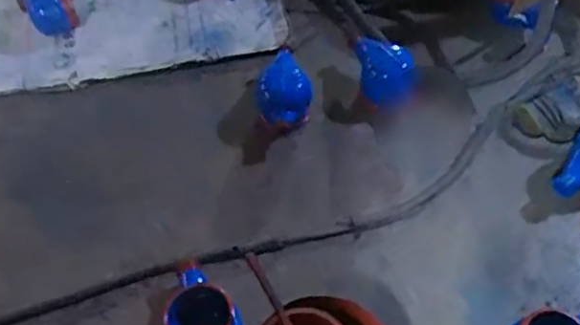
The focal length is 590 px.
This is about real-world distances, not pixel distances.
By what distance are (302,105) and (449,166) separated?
254 mm

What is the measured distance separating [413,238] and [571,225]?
8.61 inches

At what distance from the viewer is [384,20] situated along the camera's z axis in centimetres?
116.9

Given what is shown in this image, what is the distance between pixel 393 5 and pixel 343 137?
34.1 cm

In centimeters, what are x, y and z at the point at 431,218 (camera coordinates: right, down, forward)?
(20.3, 8.0, 83.4)

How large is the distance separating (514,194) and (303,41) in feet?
1.54

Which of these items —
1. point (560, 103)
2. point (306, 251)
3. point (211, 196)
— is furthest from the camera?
point (211, 196)

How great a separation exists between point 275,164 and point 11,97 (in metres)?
0.47

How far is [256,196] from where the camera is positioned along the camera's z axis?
3.191 feet

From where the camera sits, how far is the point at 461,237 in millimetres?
815

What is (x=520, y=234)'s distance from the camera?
0.81 meters

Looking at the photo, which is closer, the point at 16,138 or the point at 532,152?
the point at 532,152

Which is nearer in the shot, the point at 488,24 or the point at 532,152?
the point at 532,152

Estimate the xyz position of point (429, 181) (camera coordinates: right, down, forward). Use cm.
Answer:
(20.6, 2.8, 86.0)

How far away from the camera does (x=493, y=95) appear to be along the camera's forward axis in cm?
93.5

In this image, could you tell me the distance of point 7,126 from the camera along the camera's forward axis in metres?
1.04

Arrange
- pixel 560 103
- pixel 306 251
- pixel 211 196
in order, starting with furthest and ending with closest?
pixel 211 196
pixel 560 103
pixel 306 251

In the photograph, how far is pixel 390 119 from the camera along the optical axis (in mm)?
964

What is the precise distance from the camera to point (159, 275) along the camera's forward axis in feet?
2.59

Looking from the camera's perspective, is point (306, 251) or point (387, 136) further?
point (387, 136)

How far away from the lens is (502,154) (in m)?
0.87

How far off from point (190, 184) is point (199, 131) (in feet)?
0.31

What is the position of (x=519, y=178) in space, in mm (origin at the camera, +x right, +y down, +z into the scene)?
(338, 23, 853)
